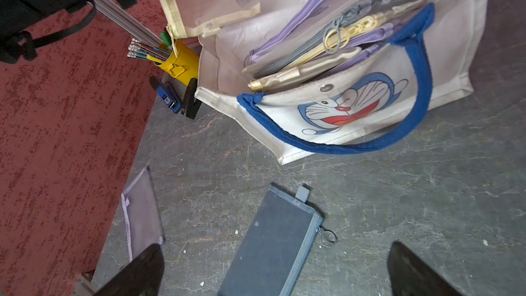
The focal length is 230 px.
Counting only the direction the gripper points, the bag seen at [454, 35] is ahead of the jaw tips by 197 mm.
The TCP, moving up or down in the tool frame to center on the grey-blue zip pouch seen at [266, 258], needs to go 280 mm down.
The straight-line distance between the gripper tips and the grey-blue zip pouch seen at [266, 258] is 345 mm.
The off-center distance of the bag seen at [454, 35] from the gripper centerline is 193 mm right.
